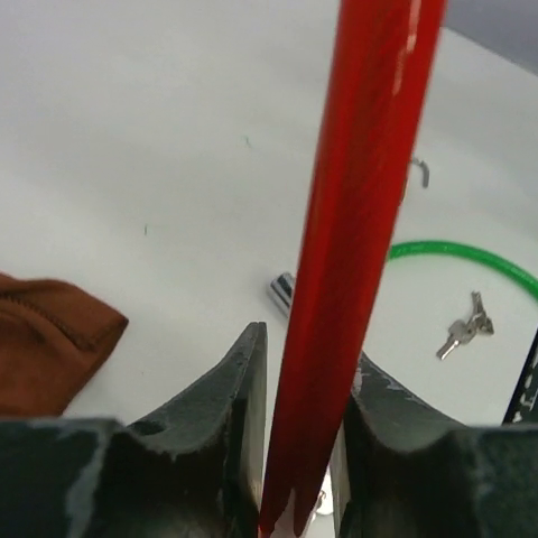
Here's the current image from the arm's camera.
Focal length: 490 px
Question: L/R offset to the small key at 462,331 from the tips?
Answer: That's 13.0 cm right.

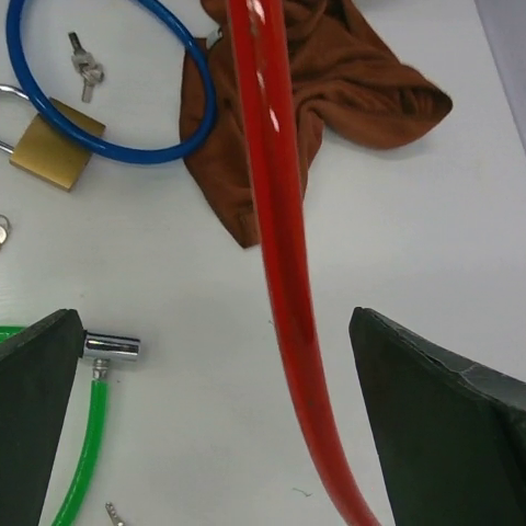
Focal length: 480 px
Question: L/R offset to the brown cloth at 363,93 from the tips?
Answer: That's 14.8 cm right.

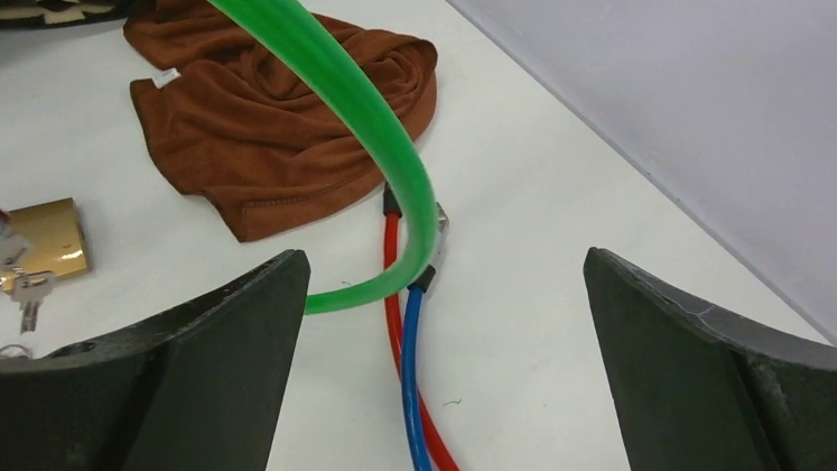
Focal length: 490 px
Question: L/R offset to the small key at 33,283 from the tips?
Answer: That's 29.8 cm left.

